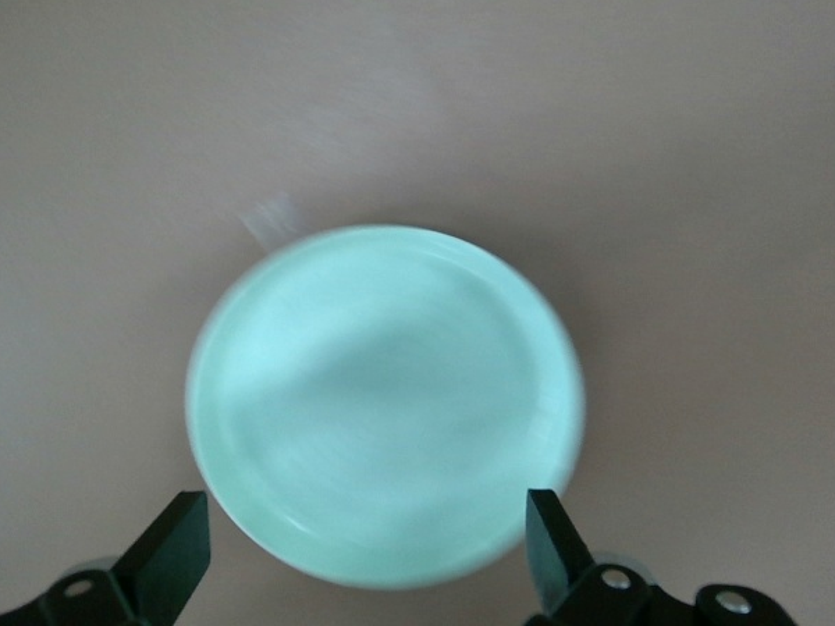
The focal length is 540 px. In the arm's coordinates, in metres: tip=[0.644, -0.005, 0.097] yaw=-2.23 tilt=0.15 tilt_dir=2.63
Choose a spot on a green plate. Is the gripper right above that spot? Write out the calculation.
Green plate: at (384, 406)
Where the gripper would land: (374, 373)
Gap right in the picture ≈ 0.005 m
Gap up in the picture ≈ -0.019 m
Picture right, in the arm's axes = (cos(yaw), sin(yaw)) = (cos(-2.23), sin(-2.23)) = (-0.612, -0.790)
Picture up, in the arm's axes = (-sin(yaw), cos(yaw)) = (0.790, -0.612)
Move = gap right · picture right + gap up · picture up = 0.005 · (-0.612, -0.790) + (-0.019) · (0.790, -0.612) = (-0.018, 0.008) m
New position = tip + move = (0.644, -0.005) + (-0.018, 0.008) = (0.626, 0.003) m
Distance to move = √((-0.018)² + 0.008²) = 0.01970 m
Lined up (within 0.02 m)? 0.01970 < 0.02, so yes
